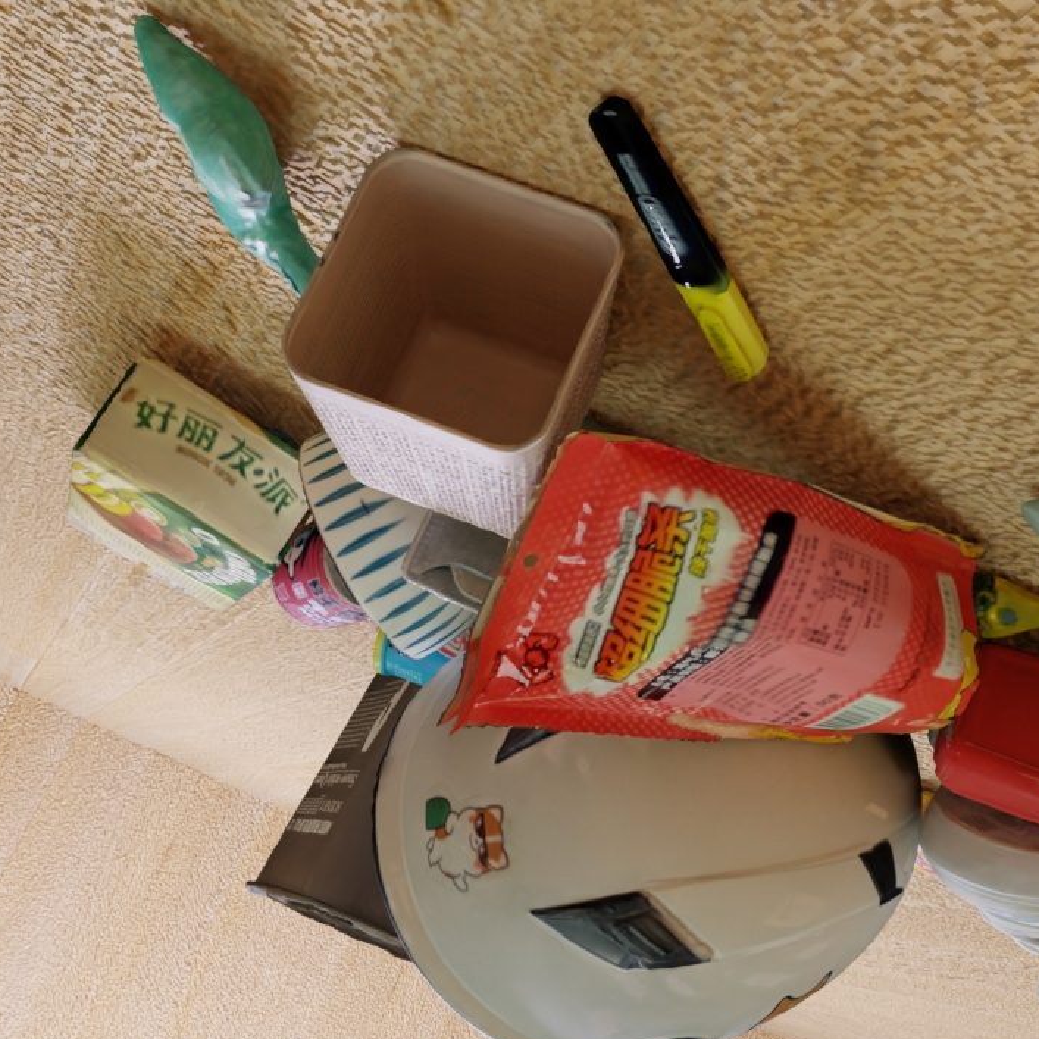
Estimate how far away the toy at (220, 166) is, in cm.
45.9
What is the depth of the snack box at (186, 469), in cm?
76.1
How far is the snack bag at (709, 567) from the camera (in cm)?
50.0
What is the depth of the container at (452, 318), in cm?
47.6
